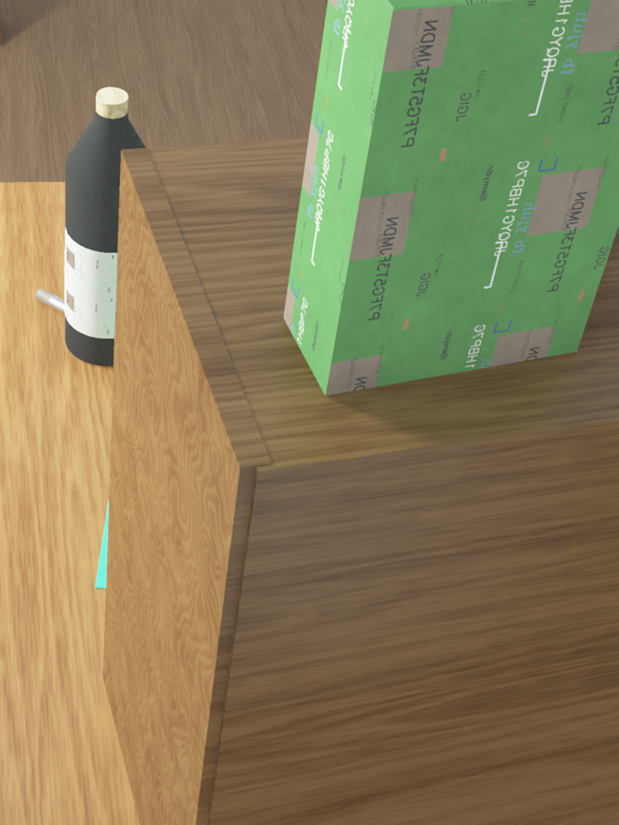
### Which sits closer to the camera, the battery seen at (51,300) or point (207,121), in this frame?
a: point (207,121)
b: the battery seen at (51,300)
b

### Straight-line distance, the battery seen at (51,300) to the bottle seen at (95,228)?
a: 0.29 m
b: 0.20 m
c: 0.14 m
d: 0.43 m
b

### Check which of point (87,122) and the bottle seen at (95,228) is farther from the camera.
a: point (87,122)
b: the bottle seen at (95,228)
a

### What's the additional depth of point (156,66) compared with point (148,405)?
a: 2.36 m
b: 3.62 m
a

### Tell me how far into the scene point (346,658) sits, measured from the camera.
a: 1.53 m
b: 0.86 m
b

